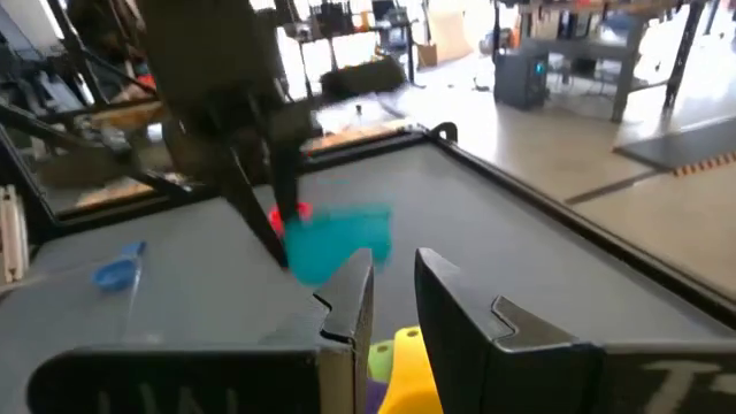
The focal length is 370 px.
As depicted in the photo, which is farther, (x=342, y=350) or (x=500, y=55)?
(x=500, y=55)

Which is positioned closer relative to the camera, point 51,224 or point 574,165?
point 51,224

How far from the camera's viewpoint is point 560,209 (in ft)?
1.549

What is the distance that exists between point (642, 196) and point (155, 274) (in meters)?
2.027

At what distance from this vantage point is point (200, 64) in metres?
0.166

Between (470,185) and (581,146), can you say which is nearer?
(470,185)

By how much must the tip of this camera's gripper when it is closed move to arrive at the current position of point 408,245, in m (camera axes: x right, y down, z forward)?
(0.042, 0.027, 0.374)

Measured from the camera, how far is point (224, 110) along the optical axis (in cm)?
17.5

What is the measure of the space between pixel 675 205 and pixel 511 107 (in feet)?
5.727

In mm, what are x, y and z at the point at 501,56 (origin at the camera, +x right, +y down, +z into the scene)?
(1137, -1289, 3214)

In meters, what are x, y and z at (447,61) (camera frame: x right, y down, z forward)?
(0.848, -1.558, 4.014)

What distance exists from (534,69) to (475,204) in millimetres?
2951

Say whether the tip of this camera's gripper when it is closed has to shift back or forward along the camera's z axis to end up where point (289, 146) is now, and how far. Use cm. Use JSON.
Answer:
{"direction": "forward", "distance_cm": 7.4}

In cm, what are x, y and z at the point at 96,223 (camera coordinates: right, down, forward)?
(-46.4, 2.4, 64.7)

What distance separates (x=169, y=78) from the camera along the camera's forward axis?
167mm

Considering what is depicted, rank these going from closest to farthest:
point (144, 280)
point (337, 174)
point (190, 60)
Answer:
point (190, 60) < point (144, 280) < point (337, 174)

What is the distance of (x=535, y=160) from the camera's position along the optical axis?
227.9 cm

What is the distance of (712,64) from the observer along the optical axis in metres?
3.153

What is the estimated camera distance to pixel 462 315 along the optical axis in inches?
2.78

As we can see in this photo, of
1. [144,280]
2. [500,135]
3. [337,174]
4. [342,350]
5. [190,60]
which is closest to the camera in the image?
[342,350]

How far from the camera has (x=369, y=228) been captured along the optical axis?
189 millimetres

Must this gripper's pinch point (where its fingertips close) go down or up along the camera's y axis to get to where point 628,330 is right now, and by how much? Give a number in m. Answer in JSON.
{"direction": "down", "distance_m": 0.087}

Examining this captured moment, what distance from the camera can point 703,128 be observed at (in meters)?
2.283

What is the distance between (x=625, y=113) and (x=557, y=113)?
0.441m

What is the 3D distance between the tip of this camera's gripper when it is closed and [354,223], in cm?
8.1

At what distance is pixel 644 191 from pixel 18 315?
2.223 m

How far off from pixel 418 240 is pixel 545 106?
308.4cm
